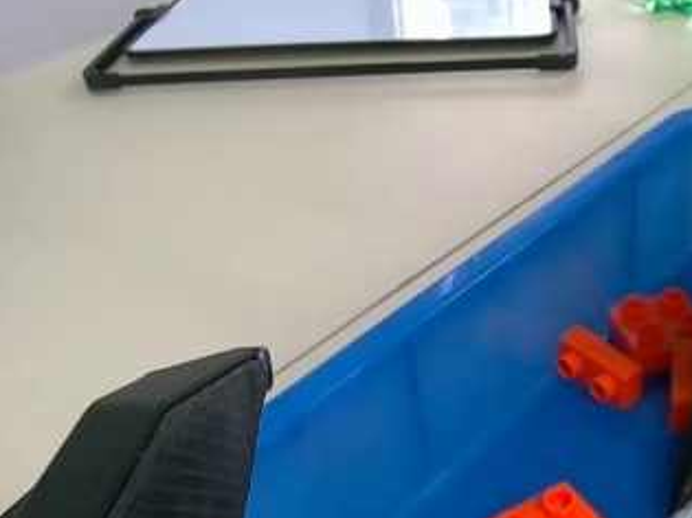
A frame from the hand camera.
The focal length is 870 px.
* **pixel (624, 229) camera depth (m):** 0.305
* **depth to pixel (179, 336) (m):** 0.357
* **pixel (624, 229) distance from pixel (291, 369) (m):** 0.133
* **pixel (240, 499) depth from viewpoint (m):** 0.093
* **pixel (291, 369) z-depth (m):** 0.326
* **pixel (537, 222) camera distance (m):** 0.272
